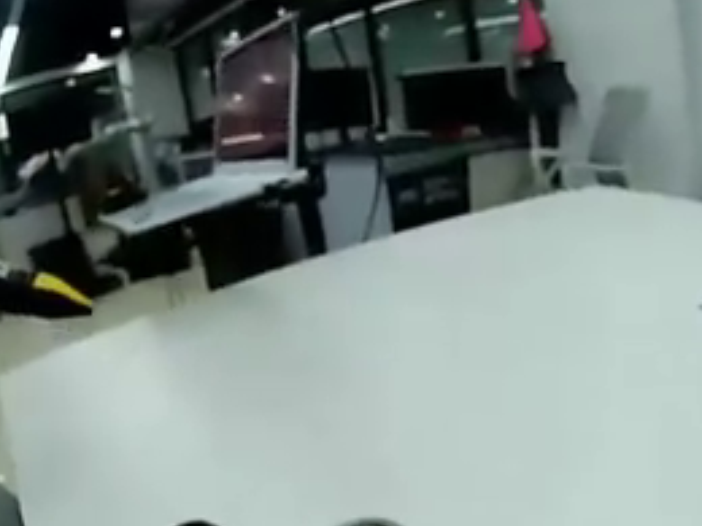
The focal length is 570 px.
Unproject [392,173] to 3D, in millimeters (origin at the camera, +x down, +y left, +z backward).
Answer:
(-365, -170, -2302)

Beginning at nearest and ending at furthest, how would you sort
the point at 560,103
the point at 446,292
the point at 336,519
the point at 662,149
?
1. the point at 336,519
2. the point at 446,292
3. the point at 662,149
4. the point at 560,103

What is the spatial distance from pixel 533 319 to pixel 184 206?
1.629 feet

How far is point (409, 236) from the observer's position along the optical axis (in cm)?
85.6

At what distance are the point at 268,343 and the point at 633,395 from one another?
0.316 metres

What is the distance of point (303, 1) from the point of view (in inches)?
181.12

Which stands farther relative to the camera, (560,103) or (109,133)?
(109,133)

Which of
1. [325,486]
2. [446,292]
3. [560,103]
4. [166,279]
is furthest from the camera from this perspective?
[166,279]

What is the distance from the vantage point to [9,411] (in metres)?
0.444

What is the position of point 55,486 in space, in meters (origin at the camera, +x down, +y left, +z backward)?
(0.143, 0.199, -0.323)

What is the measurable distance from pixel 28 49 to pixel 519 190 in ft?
14.615

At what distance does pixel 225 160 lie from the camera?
1007 mm

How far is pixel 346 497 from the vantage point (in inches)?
11.42

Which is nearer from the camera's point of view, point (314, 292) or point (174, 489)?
point (174, 489)

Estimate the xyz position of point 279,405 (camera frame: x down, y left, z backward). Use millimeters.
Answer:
(103, 52, -401)

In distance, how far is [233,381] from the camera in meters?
0.448

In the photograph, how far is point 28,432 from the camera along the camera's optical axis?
400 mm

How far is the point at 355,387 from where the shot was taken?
413mm

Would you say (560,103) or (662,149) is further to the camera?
(560,103)

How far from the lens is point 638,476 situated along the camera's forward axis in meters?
0.273

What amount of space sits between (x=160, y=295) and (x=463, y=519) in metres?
3.338

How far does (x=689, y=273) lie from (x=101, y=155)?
13.010ft

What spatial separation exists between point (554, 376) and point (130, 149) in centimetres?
428.0
